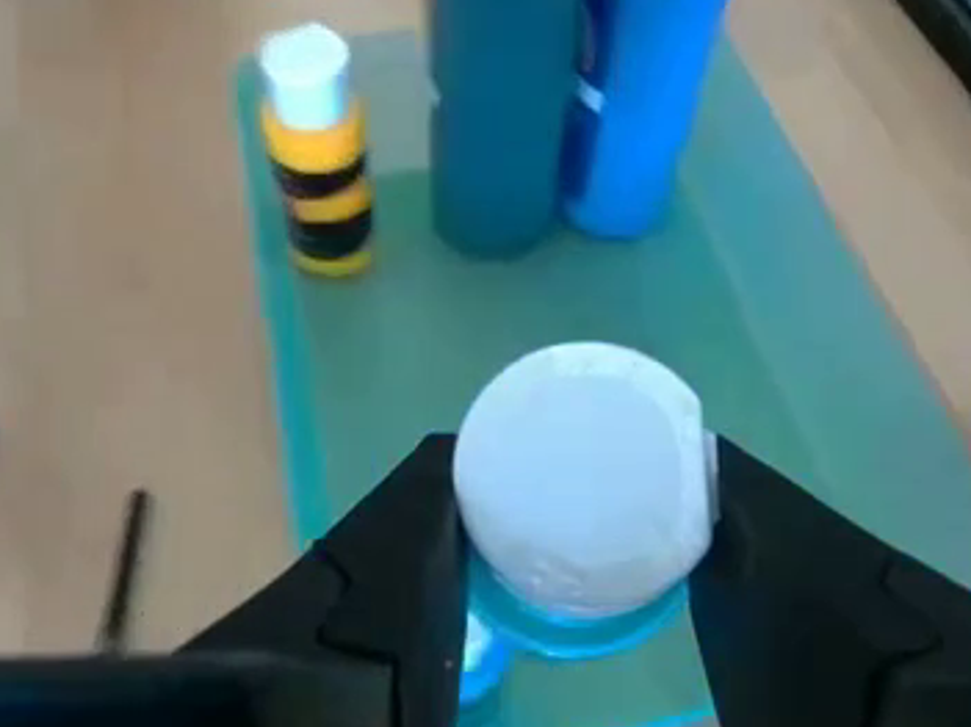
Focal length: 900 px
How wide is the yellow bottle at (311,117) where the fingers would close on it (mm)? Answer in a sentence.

To grasp the yellow bottle at (311,117), the gripper must open about 31mm.

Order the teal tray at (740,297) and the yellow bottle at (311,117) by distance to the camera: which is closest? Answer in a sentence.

Comparing the teal tray at (740,297) and the yellow bottle at (311,117), the smaller distance from the camera belongs to the yellow bottle.

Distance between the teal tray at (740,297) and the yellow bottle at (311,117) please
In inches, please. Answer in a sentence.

From the teal tray at (740,297) to the yellow bottle at (311,117) it is 7.1in.

